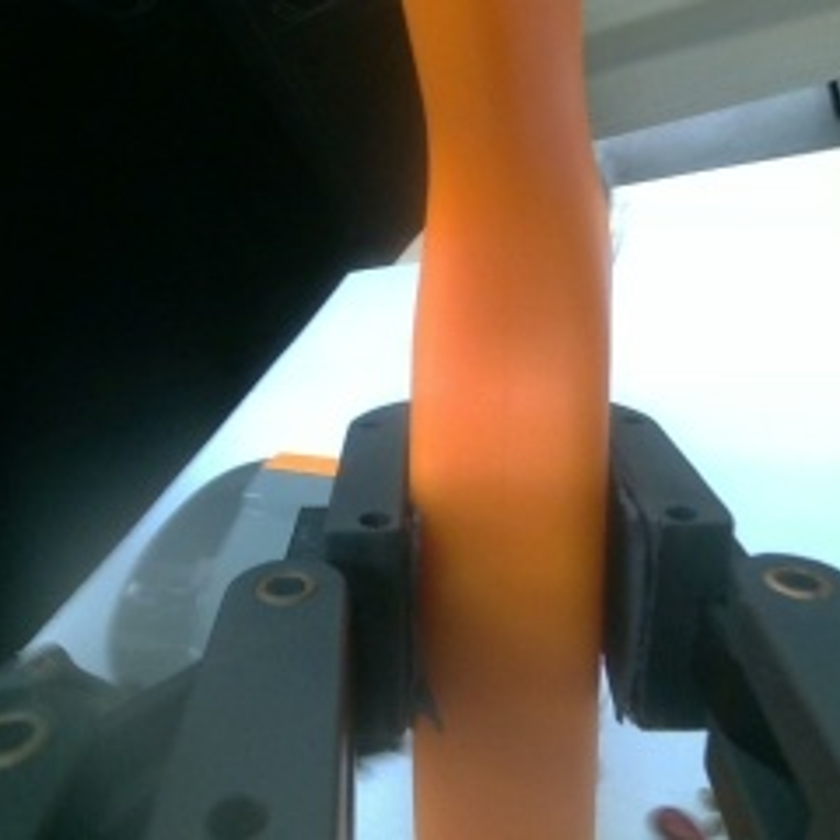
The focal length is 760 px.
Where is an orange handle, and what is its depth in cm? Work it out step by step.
Pixel: (512, 299)
Opposite edges: (410, 420), (606, 419)
Size in the image = sqrt((606 - 410)^2 + (420 - 419)^2) = 196 px
True size: about 2.1 cm
Depth = focal length * true size / size in the image = 760 * 2.1 / 196 = 8.1 cm
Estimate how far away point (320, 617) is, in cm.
6.5
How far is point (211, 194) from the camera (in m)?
1.273
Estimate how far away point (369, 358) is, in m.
0.468
